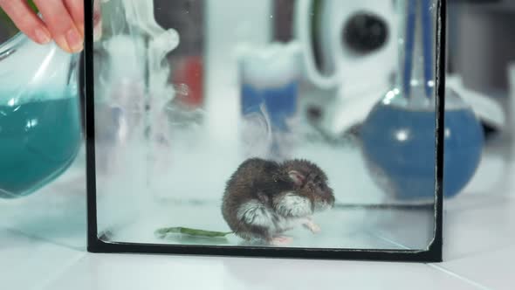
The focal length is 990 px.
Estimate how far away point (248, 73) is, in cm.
80.4
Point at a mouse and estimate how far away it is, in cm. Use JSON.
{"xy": [275, 199], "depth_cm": 61.2}
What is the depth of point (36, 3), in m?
0.624
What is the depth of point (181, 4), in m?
0.629
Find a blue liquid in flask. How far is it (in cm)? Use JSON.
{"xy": [416, 149], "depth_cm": 66.9}
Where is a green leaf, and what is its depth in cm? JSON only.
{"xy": [189, 232], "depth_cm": 62.8}
